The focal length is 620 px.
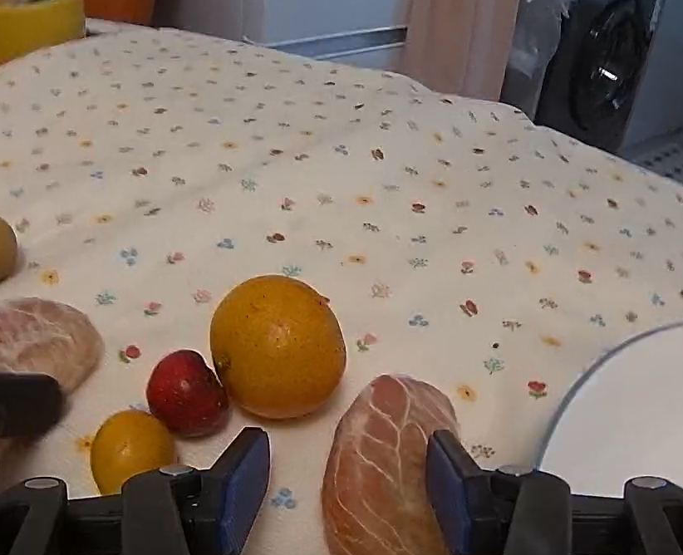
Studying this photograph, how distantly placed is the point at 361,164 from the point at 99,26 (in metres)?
0.340

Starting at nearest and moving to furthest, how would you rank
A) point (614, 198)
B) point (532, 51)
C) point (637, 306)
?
point (637, 306), point (614, 198), point (532, 51)

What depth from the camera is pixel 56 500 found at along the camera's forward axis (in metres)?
0.081

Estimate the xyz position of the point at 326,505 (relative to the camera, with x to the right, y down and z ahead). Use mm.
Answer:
(-4, 59, 154)

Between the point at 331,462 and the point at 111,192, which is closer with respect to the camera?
the point at 331,462

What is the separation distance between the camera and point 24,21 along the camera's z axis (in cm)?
39.5

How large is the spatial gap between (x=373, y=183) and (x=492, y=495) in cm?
22.9

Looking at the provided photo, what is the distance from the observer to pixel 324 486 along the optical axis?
0.519ft

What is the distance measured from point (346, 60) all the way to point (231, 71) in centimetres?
68.2

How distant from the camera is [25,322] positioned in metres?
0.184

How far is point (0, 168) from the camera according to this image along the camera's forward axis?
0.293m

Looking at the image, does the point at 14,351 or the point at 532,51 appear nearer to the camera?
the point at 14,351

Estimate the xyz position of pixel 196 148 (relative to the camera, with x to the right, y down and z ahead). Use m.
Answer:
(-0.078, -0.069, 0.322)

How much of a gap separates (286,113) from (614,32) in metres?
1.531

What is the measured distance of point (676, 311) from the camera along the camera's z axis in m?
0.256

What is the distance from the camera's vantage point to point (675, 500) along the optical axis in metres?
0.079

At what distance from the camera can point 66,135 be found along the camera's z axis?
12.84 inches

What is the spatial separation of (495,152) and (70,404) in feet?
0.899

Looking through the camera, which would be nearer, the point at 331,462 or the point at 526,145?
the point at 331,462

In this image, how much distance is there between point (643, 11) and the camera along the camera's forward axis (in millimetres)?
1586

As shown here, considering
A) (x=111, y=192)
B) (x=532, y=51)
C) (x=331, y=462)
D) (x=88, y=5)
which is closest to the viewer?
(x=331, y=462)

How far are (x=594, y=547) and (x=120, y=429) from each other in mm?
122

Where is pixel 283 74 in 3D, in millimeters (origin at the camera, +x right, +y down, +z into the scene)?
(-41, -145, 424)
